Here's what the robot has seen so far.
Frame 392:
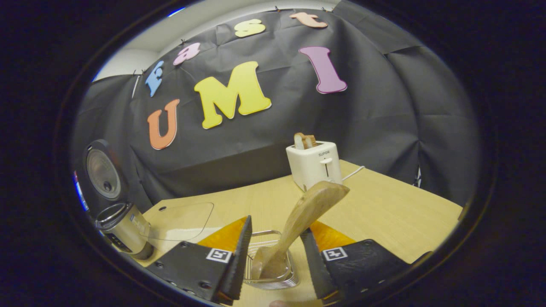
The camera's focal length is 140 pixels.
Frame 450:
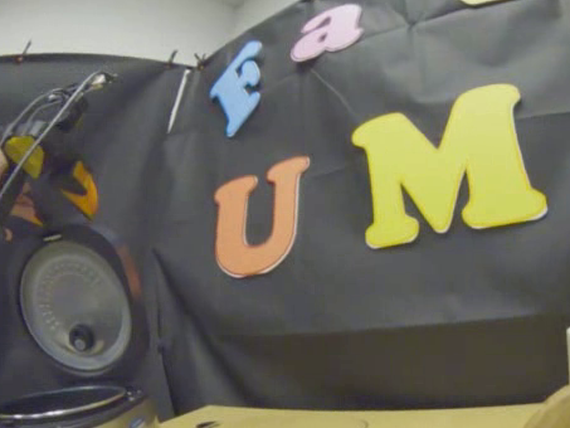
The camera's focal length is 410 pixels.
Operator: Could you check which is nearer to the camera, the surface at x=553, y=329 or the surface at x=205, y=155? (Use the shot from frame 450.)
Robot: The surface at x=553, y=329 is the nearer one.
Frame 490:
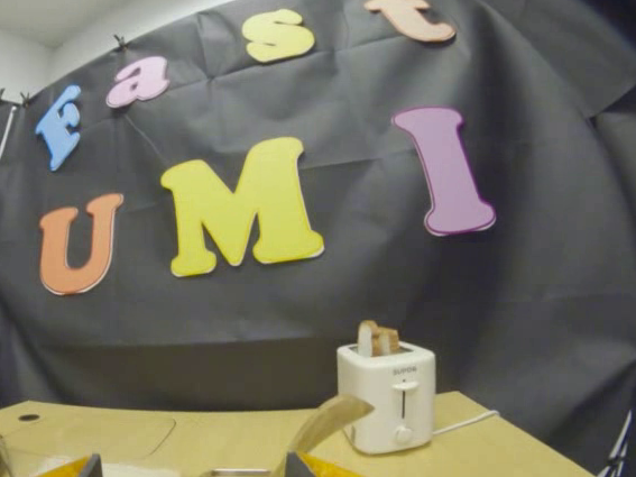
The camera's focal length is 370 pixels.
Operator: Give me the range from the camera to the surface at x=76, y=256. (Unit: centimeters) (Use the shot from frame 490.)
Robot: It's roughly 86.2 centimeters from the lens.
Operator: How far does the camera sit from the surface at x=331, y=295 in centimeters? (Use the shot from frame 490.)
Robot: The depth is 72.0 centimeters.
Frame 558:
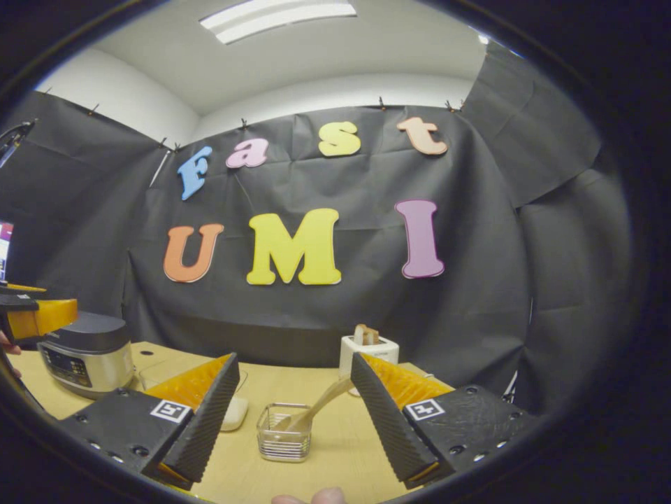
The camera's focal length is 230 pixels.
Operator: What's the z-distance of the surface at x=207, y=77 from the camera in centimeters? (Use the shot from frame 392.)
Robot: The camera is 54.2 centimeters from the surface at x=207, y=77.
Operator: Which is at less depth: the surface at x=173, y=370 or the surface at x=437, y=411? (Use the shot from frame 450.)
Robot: The surface at x=437, y=411.
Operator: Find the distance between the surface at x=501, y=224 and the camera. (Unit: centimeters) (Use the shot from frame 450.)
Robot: Roughly 62.2 centimeters from the viewpoint.
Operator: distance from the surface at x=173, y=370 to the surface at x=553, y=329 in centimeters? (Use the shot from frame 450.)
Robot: Looks like 106.8 centimeters.
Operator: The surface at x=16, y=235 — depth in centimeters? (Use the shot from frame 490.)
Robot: About 90.6 centimeters.
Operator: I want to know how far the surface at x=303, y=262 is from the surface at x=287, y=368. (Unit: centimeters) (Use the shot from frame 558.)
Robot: My estimate is 43.7 centimeters.
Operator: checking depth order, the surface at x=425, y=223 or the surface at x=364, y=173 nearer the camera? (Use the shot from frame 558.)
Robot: Closer: the surface at x=425, y=223
